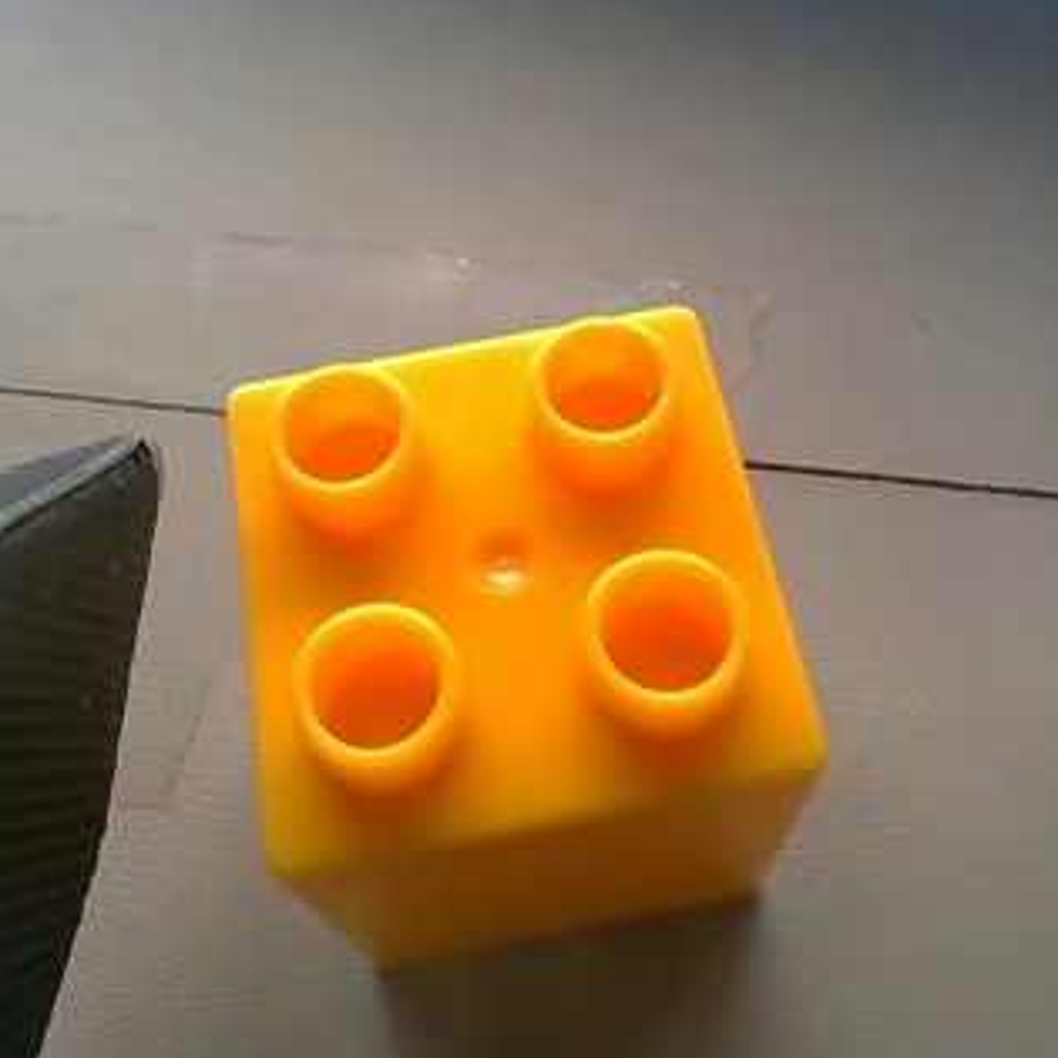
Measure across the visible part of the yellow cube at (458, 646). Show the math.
Physical size ≈ 3.5 cm
Edge pixels: (252, 687), (780, 584)
Size in the image = sqrt((780 - 252)^2 + (687 - 584)^2) = 538 px
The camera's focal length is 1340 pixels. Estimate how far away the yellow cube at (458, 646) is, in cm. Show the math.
Depth = focal length * physical size / size in the image = 1340 * 3.5 / 538 = 8.7 cm
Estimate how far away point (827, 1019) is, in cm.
10.5
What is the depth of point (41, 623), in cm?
7.8
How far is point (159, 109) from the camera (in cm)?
16.3
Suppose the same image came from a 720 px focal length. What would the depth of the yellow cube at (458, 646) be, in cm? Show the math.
Depth = focal length * physical size / size in the image = 720 * 3.5 / 538 = 4.7 cm
